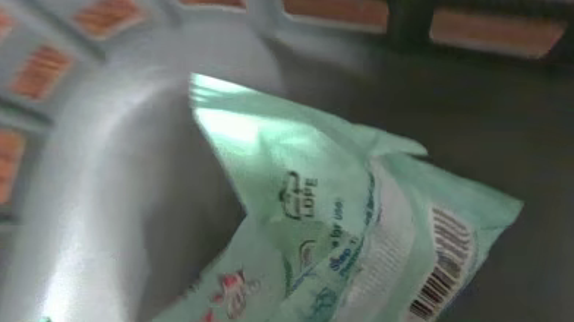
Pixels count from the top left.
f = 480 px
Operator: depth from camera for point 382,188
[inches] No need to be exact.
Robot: 4
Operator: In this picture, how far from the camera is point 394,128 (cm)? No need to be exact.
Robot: 14
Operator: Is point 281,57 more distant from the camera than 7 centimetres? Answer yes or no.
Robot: Yes
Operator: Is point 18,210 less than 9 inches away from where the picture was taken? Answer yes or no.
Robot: Yes
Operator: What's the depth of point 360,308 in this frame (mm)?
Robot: 99
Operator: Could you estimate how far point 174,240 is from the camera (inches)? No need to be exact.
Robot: 6
